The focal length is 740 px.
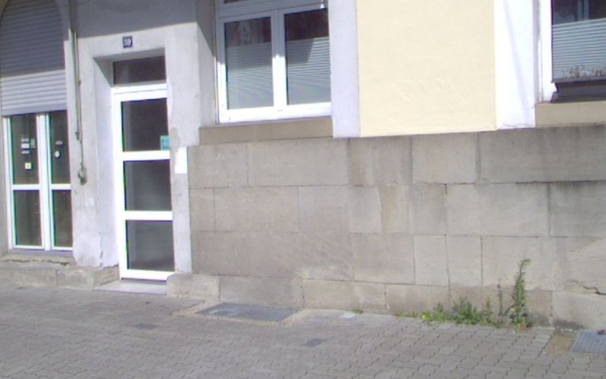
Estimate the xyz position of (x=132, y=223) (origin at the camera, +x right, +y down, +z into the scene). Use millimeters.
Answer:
(-2001, 378, 8666)

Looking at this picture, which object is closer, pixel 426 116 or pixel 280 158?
pixel 426 116

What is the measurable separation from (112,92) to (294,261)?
309 cm

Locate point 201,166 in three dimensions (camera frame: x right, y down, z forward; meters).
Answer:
(-1.01, -0.22, 7.38)

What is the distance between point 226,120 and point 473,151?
2818mm

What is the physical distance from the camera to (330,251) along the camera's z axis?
6.77 meters

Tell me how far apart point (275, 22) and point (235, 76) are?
1.30m

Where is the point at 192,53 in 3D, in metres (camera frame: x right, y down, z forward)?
(-1.12, -1.33, 7.55)

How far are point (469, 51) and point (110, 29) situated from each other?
4.00 meters

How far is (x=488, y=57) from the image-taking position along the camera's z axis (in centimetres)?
609

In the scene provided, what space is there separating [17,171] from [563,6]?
6.69 m

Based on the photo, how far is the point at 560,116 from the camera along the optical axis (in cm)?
591

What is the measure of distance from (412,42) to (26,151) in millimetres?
5195

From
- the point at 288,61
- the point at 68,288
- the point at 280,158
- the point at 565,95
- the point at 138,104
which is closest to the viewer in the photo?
the point at 565,95

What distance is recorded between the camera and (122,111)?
27.6 ft

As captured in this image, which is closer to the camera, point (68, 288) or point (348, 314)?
point (348, 314)

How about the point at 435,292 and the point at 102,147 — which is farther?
the point at 102,147

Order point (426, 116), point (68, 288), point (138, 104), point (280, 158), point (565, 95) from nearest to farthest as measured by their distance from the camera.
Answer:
point (565, 95), point (426, 116), point (280, 158), point (68, 288), point (138, 104)

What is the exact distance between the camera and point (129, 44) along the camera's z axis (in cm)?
793

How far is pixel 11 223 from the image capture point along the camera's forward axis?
9335mm

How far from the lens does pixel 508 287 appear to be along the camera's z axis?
6025 mm

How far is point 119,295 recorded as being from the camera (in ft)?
25.7

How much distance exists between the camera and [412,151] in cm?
633
